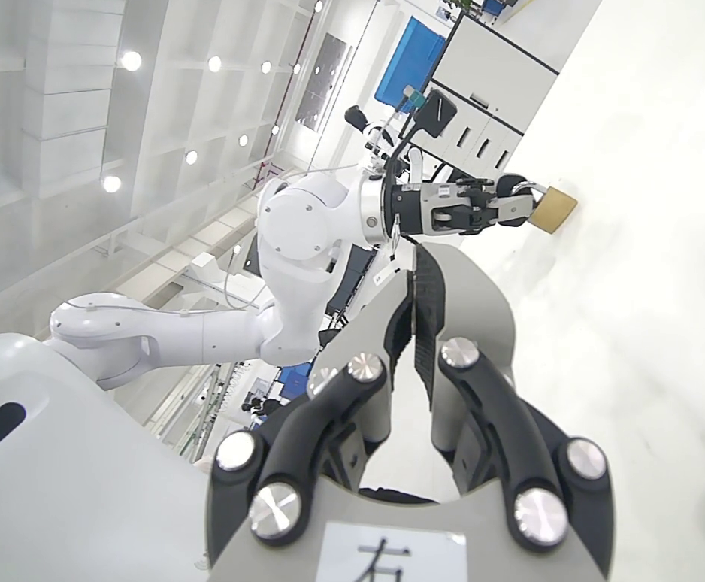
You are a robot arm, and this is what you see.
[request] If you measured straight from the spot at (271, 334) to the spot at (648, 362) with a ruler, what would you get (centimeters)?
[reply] around 43.8 cm
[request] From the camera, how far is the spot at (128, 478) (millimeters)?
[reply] around 394 mm
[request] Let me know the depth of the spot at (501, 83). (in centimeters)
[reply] around 164.1 cm
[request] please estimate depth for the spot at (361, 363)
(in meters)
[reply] around 0.086 m
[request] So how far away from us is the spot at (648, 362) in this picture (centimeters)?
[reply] around 19.7 cm
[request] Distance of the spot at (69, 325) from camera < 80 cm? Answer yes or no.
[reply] yes
